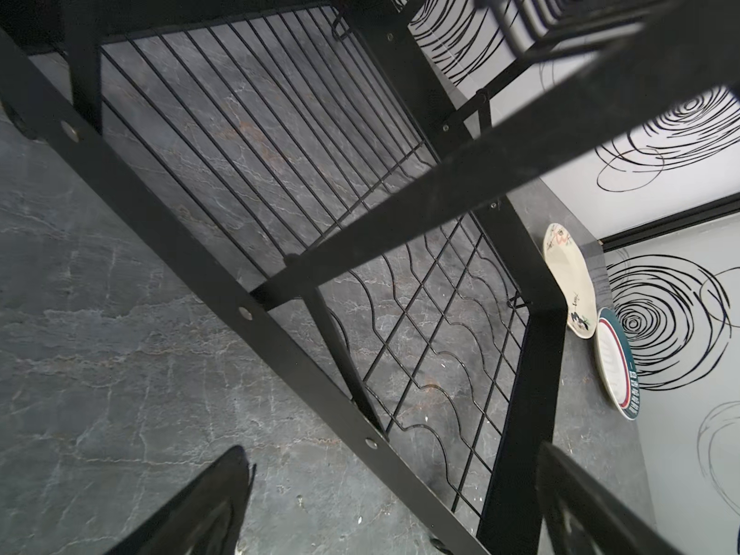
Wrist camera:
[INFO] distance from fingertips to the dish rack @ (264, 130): 0.24 metres
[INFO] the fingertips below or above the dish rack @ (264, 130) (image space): below
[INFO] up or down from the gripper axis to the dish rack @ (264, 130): up
